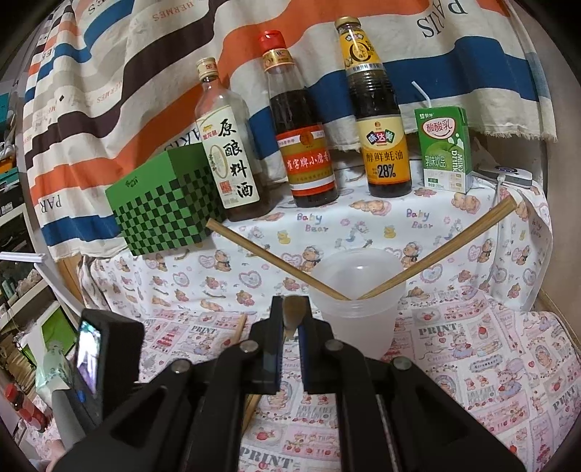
Input: Tell me the distance from the viewpoint to the surface at column 362, row 218. In centimeters, please.
Output: 24.9 centimetres
Input: camera to the surface at column 317, row 295 distance pls
In centimeters, please.
Output: 19.6 centimetres
Input: Is it the case that the surface at column 307, row 264 lies farther from the camera than the surface at column 386, row 288?
Output: yep
Input: What's the camera depth reading for the surface at column 317, row 63, in centimeters?
Output: 21.9 centimetres
